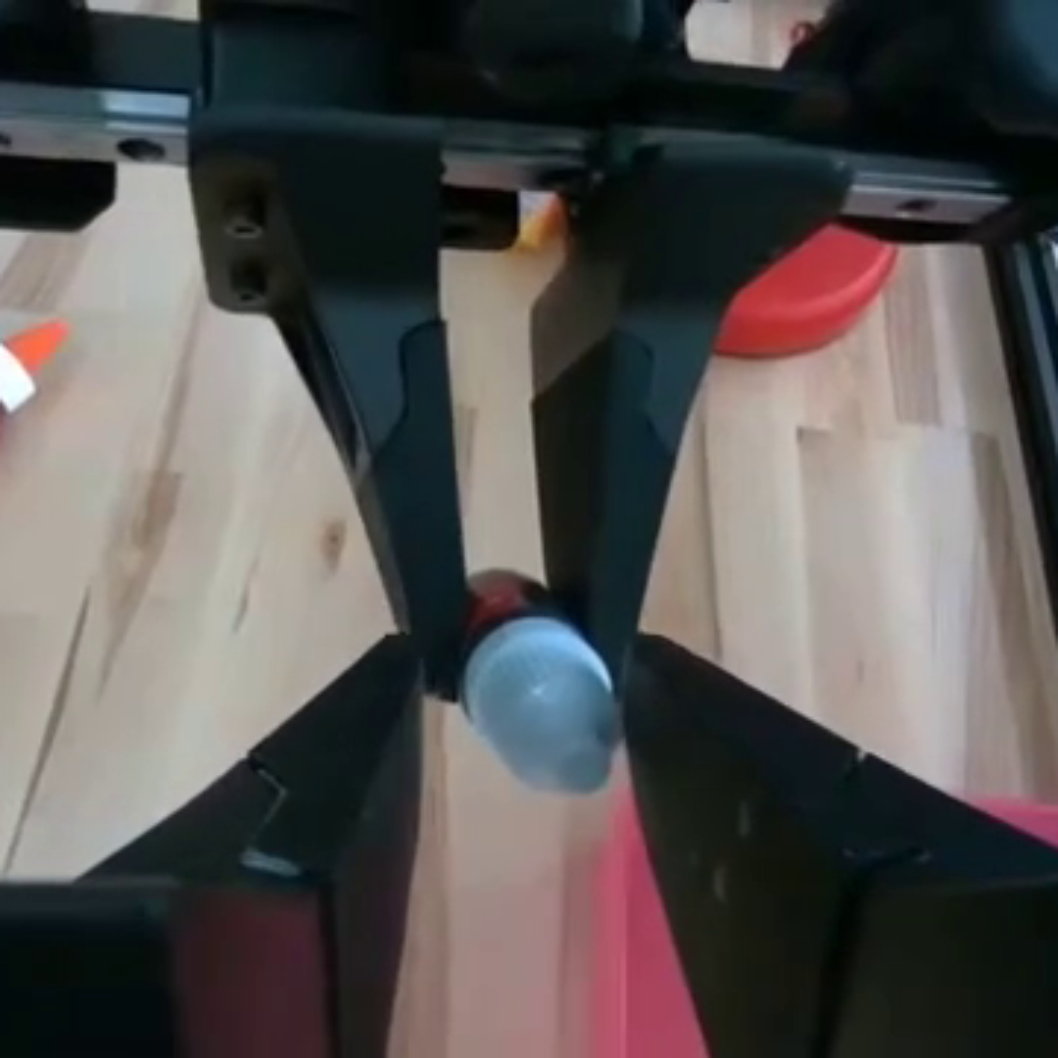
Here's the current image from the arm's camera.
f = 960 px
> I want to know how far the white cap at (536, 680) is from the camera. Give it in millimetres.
111 mm
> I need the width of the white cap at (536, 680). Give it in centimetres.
2.1 cm
